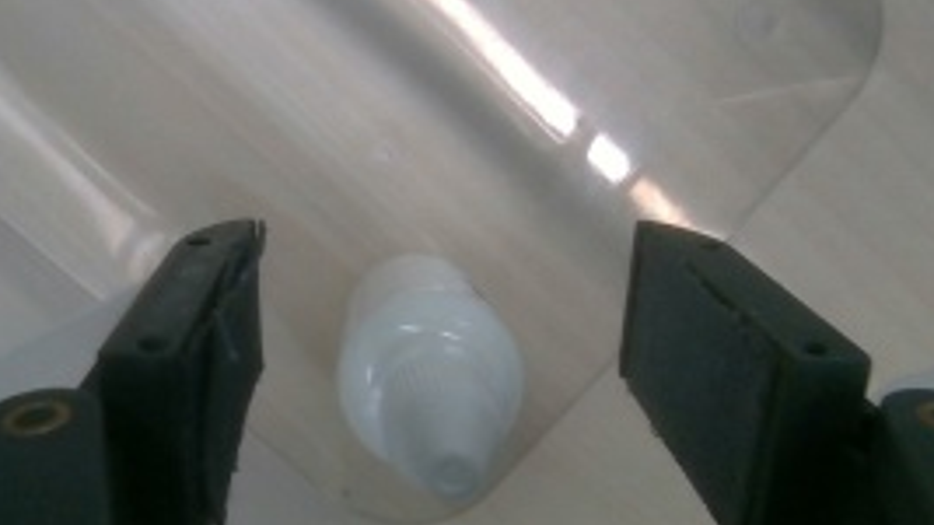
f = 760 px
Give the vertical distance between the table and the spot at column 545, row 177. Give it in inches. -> 0.0
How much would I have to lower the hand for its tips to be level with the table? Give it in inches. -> 2.6
